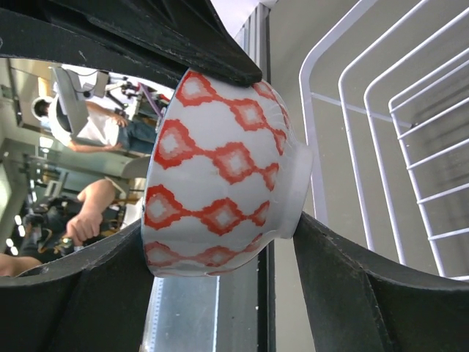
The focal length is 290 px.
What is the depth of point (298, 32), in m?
0.505
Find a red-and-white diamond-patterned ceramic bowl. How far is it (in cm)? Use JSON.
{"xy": [230, 169], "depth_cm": 10.5}
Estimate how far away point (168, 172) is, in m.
0.100
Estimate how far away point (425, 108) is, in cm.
25.9
